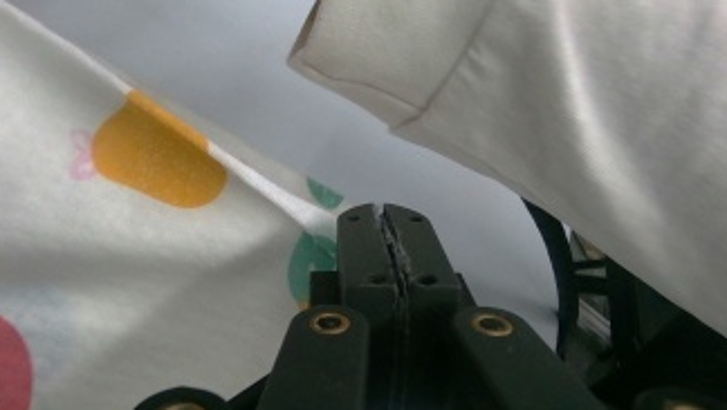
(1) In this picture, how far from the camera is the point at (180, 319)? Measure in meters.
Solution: 0.17 meters
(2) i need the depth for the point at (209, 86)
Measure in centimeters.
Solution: 24 centimeters
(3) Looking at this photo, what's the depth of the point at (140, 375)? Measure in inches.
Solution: 6 inches
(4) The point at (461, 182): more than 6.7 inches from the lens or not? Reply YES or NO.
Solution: YES
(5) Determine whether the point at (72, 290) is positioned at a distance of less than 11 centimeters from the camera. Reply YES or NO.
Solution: NO
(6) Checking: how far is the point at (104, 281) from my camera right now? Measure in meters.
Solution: 0.16 meters
